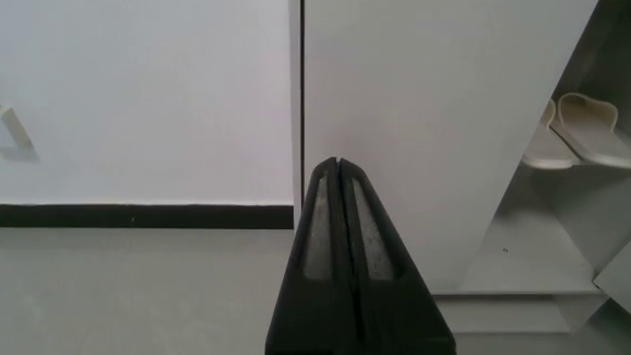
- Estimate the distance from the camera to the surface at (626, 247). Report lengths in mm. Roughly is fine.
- 444 mm.
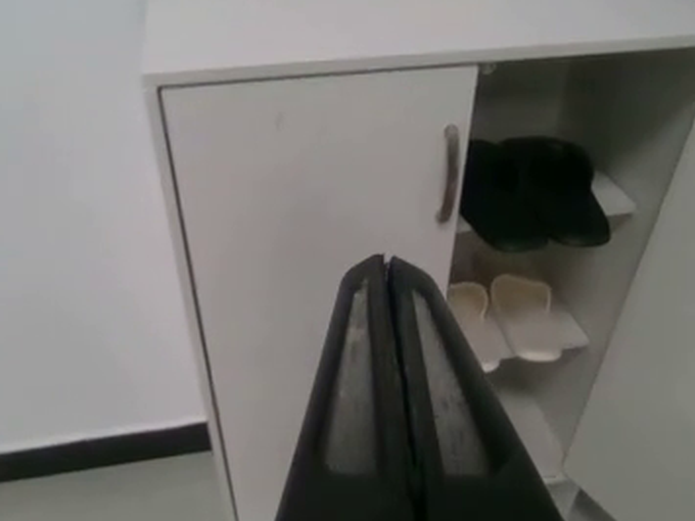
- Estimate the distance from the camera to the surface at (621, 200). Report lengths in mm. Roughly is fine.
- 629 mm.
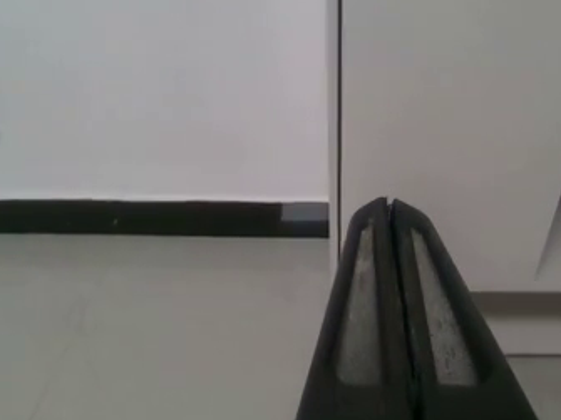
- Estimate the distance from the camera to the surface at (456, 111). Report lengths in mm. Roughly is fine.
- 445 mm.
